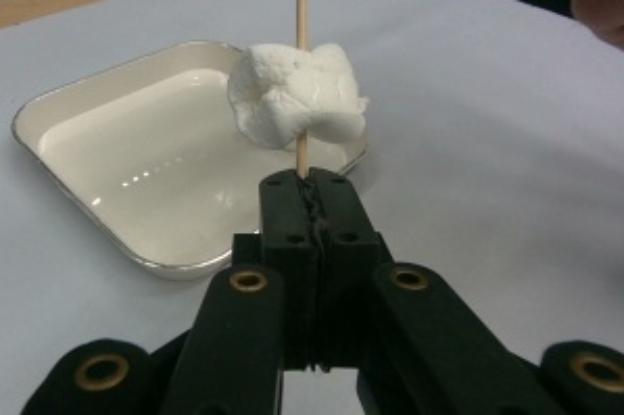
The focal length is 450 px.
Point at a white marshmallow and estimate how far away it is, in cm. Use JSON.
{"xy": [293, 94], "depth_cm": 13.9}
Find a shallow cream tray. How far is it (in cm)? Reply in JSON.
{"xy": [130, 136], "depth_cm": 25.8}
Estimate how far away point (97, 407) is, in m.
0.052
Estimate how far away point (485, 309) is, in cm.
19.8
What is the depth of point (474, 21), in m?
0.410
